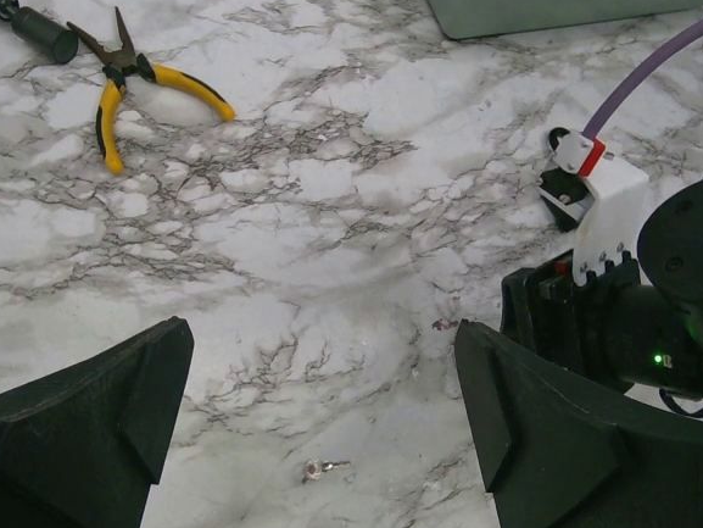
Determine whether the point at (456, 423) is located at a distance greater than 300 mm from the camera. yes
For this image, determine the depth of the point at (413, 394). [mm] 385
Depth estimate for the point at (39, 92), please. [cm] 38.6
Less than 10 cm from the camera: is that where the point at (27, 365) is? no
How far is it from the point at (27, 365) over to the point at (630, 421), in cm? 37.1
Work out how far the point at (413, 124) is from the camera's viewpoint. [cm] 46.6
